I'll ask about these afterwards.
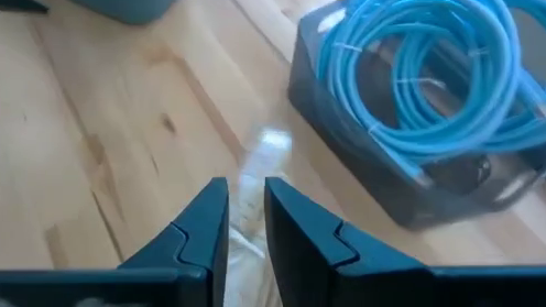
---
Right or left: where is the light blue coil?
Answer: right
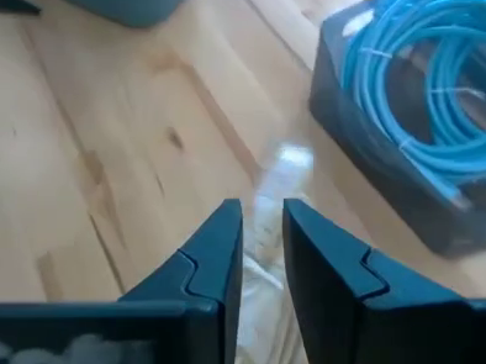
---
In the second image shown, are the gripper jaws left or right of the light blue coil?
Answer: left
